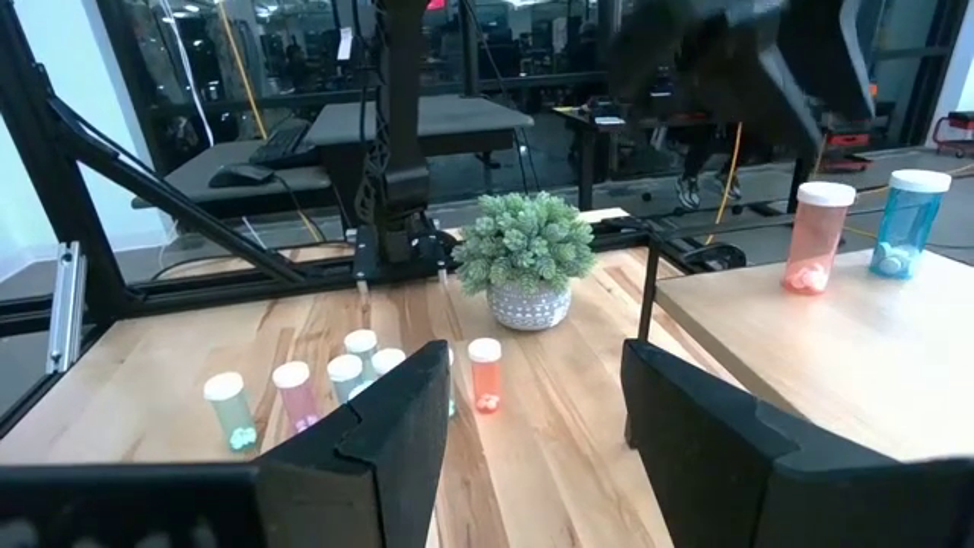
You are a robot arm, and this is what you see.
(1) Give the along-axis distance from the fingertip plane to the blue bottle near (x=918, y=187).
A: 8 inches
B: 4 inches
Solution: A
(2) Sideways adjustment for the pink bottle near (x=827, y=198)?
A: 7 inches right
B: 7 inches left
Solution: A
(3) Work out how far the pink bottle near (x=827, y=198) is from the camera's viewpoint.
A: 21 inches
B: 5 inches
C: 11 inches
D: 3 inches
Solution: C
(4) To get my fingers lined up with the blue bottle near (x=918, y=187), which way and how far do I move sideways?
A: 9 inches left
B: 9 inches right
Solution: B
